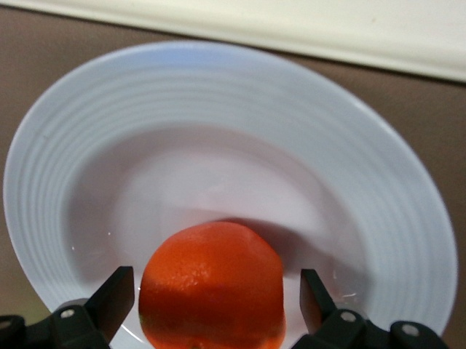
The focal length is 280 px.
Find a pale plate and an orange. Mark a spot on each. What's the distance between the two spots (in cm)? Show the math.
Pale plate: pixel (219, 95), depth ≈ 10.4 cm
Orange: pixel (211, 283), depth ≈ 11.5 cm
Offset in the image plane ≈ 7.4 cm
Depth offset = 11.5 - 10.4 = 1.1 cm
Straight-line distance = √(offset in the image plane² + depth offset²) = √(7.4² + 1.1²) = 7.5 cm
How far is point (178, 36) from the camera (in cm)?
12.0
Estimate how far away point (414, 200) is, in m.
0.10
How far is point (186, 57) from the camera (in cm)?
9.8
